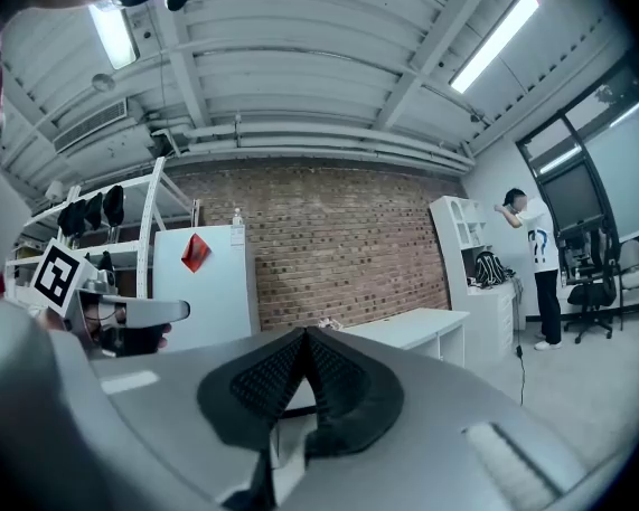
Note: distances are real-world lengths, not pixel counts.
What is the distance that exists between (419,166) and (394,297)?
1.89 meters

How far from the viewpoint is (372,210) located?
1737mm

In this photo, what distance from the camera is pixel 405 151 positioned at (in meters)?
1.69

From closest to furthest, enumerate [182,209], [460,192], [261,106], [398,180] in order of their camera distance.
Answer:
[182,209]
[261,106]
[398,180]
[460,192]

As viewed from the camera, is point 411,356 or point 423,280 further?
point 423,280

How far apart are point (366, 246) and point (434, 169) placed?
1.86 metres

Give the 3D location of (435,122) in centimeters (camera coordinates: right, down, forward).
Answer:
(155.3, -168.8, 158.8)

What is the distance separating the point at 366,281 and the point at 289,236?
0.83m

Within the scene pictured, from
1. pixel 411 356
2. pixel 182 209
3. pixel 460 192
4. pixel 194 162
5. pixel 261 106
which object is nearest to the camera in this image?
pixel 411 356

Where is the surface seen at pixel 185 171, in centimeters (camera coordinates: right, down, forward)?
(-142.6, -88.7, 135.3)

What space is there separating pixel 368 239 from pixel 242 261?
1.26 m

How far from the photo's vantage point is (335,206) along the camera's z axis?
64.80 inches

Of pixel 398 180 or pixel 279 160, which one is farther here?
pixel 398 180

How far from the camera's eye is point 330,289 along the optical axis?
1.48 metres

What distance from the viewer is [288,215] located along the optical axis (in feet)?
4.97

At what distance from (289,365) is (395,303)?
1.75 m

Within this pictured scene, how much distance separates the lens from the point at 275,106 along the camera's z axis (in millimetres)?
1311

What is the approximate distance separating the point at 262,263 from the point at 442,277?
6.632 feet

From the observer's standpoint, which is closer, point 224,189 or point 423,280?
point 224,189

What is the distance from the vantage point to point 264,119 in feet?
4.67

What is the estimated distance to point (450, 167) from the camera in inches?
81.83

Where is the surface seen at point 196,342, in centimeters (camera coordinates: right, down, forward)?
(-58.1, 43.2, 64.6)

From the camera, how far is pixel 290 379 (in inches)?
3.61
